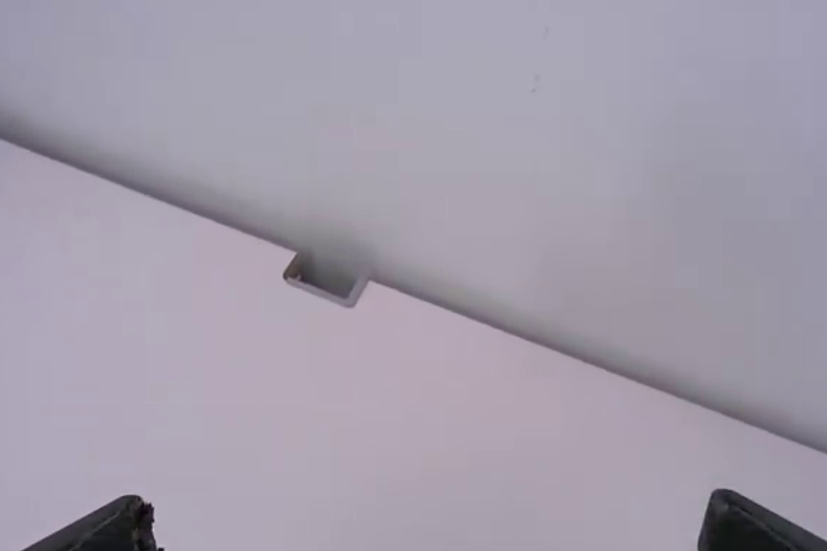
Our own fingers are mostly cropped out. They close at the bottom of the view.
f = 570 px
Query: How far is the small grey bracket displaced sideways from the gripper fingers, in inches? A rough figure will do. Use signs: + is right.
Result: -4
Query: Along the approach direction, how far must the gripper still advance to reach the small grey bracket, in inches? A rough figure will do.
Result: 15
